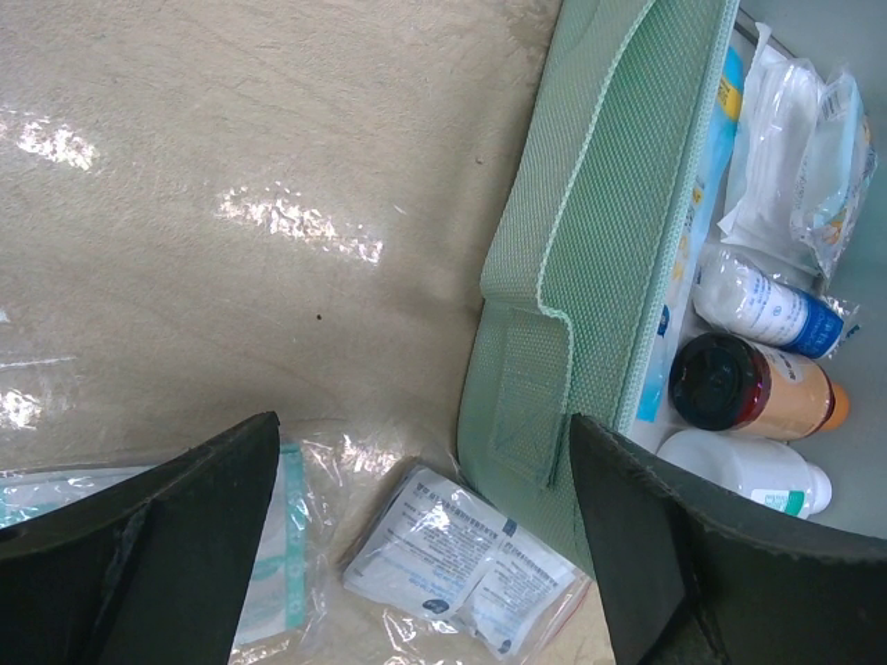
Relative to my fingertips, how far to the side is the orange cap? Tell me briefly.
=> 0.208 m right.
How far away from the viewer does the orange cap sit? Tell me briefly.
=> 0.273 m or so.
